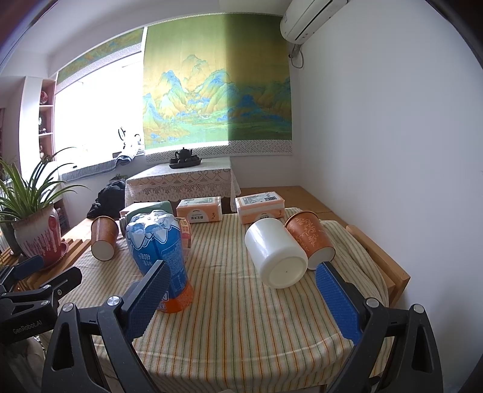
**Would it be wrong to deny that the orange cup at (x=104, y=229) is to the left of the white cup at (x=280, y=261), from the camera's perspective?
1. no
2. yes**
2

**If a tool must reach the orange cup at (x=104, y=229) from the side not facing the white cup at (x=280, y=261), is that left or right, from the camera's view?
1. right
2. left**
2

